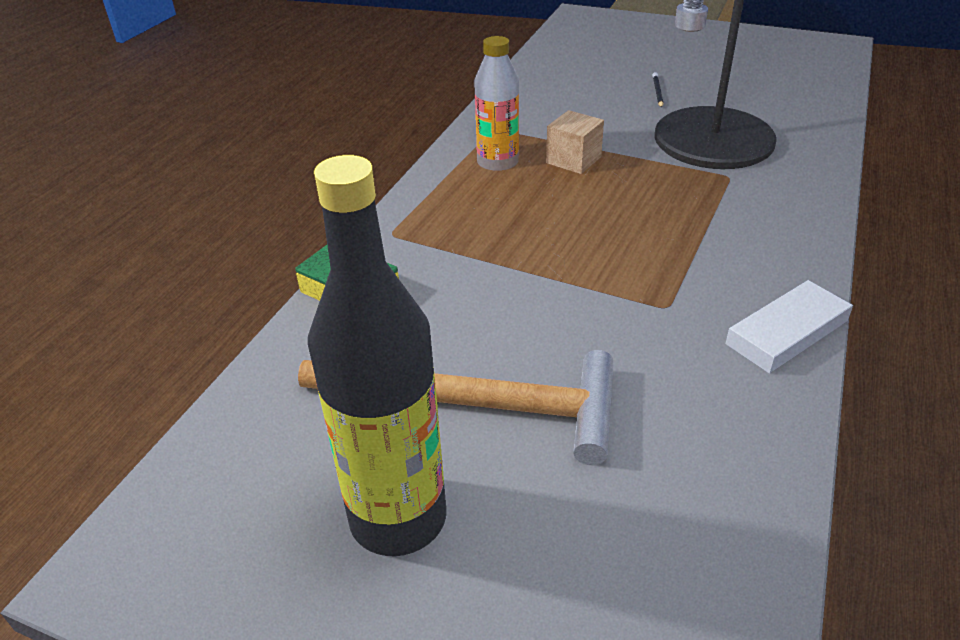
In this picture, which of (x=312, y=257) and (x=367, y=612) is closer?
(x=367, y=612)

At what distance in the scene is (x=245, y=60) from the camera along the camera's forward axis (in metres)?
3.31

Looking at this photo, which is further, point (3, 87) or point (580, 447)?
point (3, 87)

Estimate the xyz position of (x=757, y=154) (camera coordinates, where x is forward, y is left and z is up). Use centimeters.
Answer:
(99.0, -34.7, 20.7)

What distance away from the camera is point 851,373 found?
1.82 m

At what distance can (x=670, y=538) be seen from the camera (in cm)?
58.8

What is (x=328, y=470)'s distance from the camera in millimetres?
646

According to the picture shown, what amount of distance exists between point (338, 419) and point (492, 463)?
188mm

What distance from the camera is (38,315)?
6.770ft

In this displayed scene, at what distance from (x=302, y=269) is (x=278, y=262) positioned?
146.7cm

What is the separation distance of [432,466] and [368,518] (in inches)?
2.39

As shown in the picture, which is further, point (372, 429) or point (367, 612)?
point (367, 612)

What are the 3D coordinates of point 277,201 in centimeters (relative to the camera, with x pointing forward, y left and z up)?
(245.8, 62.9, 36.8)

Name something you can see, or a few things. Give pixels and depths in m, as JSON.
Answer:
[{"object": "bottle", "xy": [497, 107], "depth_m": 0.948}, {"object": "hammer", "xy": [535, 400], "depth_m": 0.670}]

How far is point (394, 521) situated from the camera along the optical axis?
555 mm

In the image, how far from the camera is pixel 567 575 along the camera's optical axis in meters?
0.57

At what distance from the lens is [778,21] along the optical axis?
3312mm

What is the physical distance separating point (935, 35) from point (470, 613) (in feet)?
11.43
